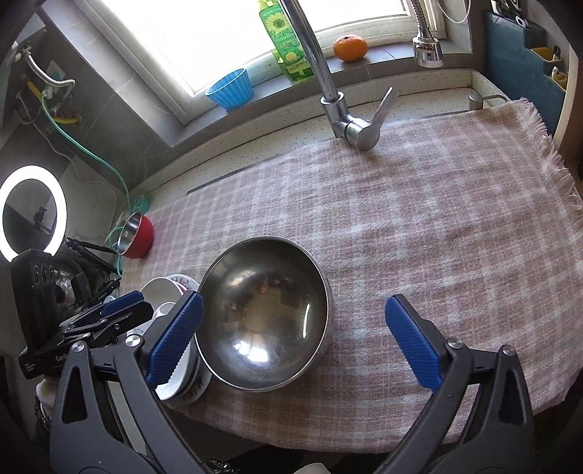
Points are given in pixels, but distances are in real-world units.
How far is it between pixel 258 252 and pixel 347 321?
0.12 m

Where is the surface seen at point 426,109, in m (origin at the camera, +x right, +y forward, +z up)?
(0.262, 0.337, 0.237)

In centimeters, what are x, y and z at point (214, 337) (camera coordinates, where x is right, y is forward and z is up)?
(-8.0, 20.2, -10.9)

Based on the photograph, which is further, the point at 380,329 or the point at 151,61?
the point at 151,61

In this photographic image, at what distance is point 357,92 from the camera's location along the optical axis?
15.48 inches

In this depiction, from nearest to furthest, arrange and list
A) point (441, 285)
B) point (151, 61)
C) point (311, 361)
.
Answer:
point (311, 361), point (441, 285), point (151, 61)

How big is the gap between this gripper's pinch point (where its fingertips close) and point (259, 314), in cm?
10.5

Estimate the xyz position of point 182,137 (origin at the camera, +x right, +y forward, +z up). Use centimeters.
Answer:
(-30.8, 53.6, 26.1)

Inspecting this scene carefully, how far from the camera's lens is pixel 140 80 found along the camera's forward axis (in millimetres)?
417

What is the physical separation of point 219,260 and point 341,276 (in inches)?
5.22

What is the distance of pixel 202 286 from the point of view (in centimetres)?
21.7

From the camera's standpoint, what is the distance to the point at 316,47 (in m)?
0.21

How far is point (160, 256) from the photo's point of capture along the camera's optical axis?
40.3 centimetres

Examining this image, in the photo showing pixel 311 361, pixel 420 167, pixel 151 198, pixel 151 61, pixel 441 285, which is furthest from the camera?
pixel 151 198

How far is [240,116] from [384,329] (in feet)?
1.65

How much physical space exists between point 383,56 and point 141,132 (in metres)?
0.63

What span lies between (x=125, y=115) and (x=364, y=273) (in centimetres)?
65.2

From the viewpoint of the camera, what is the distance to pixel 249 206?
350mm

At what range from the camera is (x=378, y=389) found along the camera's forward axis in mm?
168

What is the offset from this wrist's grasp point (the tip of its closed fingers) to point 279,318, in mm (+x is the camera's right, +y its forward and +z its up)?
(-14, 80, -49)

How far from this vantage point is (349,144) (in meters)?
0.33

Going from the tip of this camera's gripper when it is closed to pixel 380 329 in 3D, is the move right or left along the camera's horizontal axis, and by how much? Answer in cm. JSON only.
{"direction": "right", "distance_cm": 8.7}

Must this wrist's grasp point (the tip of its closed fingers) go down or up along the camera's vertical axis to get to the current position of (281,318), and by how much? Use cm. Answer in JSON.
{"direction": "down", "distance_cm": 4.9}

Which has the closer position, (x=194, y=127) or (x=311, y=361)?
(x=311, y=361)

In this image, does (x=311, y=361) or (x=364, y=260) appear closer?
(x=311, y=361)

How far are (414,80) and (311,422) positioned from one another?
593mm

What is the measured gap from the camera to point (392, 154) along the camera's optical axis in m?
0.28
